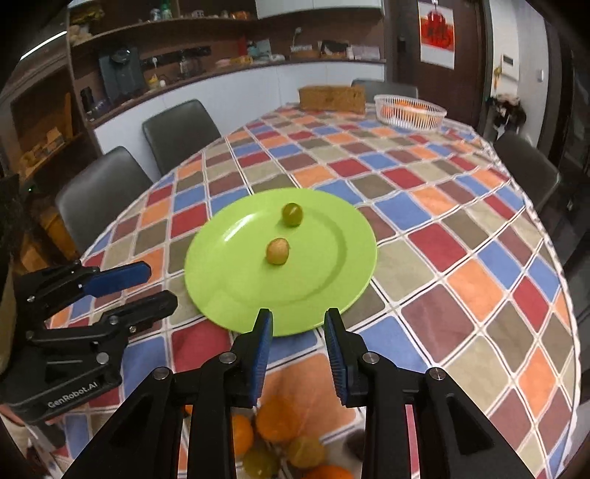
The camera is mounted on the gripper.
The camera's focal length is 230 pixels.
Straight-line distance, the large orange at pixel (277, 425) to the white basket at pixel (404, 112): 31.6 inches.
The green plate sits 9.6 inches from the camera.
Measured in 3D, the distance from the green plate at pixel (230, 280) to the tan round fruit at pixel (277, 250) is 2.4 inches.
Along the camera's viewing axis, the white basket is 22.2 inches out.
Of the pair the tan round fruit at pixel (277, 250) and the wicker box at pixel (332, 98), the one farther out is the wicker box.
